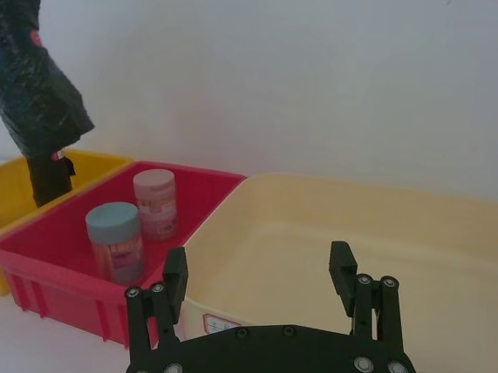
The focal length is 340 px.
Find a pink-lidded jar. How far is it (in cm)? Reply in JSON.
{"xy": [154, 184], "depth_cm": 40.1}
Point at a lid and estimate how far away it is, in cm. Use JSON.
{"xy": [112, 223], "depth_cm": 31.9}
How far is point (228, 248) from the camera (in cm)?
38.5
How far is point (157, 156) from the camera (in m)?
0.575
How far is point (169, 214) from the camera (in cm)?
42.1
